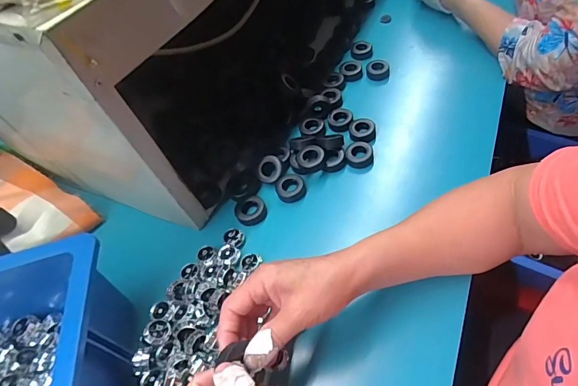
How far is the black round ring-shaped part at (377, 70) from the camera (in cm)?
63.3
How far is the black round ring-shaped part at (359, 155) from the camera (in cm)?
51.6
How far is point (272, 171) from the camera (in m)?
0.494
